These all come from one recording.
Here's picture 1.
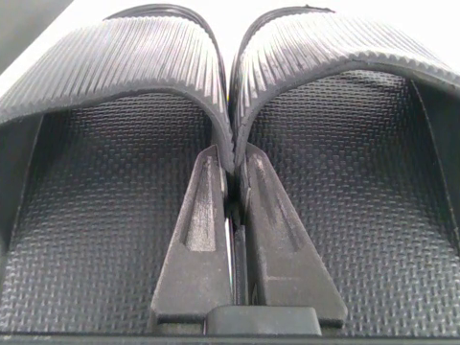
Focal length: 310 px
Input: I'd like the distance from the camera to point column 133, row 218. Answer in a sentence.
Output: From the look of it, point column 133, row 218 is 12.2 centimeters from the camera.
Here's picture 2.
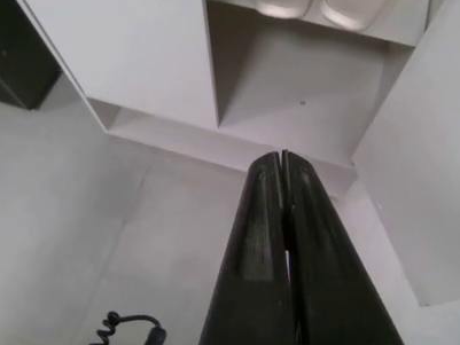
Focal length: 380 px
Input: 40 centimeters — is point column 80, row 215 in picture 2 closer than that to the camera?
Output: no
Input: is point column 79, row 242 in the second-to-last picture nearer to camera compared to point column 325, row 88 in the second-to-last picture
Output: yes
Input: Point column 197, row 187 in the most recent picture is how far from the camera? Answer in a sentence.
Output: Point column 197, row 187 in the most recent picture is at a depth of 94.6 centimeters.
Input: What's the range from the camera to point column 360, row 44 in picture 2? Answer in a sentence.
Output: From the look of it, point column 360, row 44 in picture 2 is 86.1 centimeters from the camera.
